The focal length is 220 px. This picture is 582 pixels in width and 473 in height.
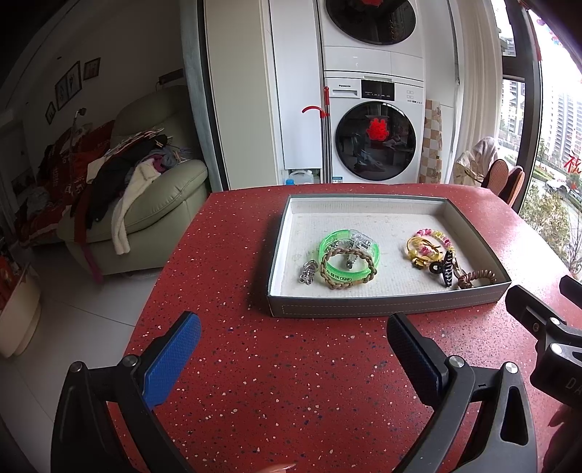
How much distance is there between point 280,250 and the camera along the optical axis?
0.272 metres

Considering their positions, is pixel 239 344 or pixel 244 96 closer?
pixel 239 344

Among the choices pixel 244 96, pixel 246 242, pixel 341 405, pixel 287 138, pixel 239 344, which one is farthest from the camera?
pixel 287 138

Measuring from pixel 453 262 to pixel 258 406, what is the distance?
29.1cm

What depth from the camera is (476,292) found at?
18.0cm

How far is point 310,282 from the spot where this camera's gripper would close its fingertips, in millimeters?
123

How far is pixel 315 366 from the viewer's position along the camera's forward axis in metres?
0.179

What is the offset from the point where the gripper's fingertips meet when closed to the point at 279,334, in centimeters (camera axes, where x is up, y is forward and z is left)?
(-4.9, 7.8, 1.3)

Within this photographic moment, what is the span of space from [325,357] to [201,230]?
0.983 feet

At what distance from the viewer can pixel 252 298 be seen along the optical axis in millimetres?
247

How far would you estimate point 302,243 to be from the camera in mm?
312

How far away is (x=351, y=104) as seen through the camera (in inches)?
39.95

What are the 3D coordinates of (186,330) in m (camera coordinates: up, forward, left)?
(-0.037, 0.089, 0.049)

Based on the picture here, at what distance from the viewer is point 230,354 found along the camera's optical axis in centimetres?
19.3

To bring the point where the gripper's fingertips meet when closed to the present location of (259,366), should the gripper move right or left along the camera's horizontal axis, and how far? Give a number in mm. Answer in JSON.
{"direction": "left", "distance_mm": 30}

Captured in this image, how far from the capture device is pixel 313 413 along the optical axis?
0.145 m

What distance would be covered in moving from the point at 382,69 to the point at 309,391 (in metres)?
1.371

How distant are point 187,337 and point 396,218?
0.352 m

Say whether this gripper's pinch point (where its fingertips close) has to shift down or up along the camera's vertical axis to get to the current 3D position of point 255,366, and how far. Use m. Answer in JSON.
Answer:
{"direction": "down", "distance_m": 0.072}

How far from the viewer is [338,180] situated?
51.77 inches

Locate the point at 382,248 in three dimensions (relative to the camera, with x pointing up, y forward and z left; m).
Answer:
(0.001, 0.289, -0.121)

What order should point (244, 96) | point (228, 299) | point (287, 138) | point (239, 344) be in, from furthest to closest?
point (287, 138)
point (244, 96)
point (228, 299)
point (239, 344)

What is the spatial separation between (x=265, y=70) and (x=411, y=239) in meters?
0.908

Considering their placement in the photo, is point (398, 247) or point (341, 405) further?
point (398, 247)

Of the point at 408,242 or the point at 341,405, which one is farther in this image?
the point at 408,242

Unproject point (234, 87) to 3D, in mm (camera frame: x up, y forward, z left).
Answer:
(707, 774, 259)

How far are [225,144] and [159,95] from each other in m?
0.792
